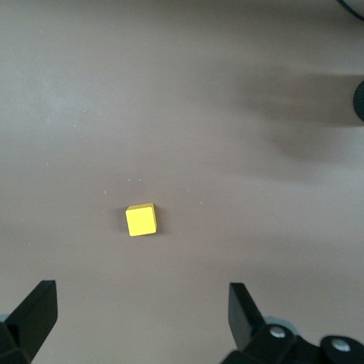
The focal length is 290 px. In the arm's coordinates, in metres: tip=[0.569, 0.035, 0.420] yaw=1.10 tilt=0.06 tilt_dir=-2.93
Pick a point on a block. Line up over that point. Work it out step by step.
Block: pixel (143, 220)
Spot straight below the gripper: (165, 198)
Error right in the image ≈ -0.041 m
Error up in the image ≈ -0.033 m
Image right, in the arm's axes = (cos(yaw), sin(yaw)) = (cos(1.10), sin(1.10)) = (0.454, 0.891)
Image up, in the arm's axes = (-sin(yaw), cos(yaw)) = (-0.891, 0.454)
Move = error right · image right + error up · image up = -0.041 · (0.454, 0.891) + (-0.033) · (-0.891, 0.454) = (0.011, -0.052) m
New position = tip + move = (0.569, 0.035) + (0.011, -0.052) = (0.580, -0.017) m
Length of the move = √(0.011² + (-0.052)²) = 0.053 m
Already lined up (within 0.02 m)? 0.053 ≥ 0.02, so no
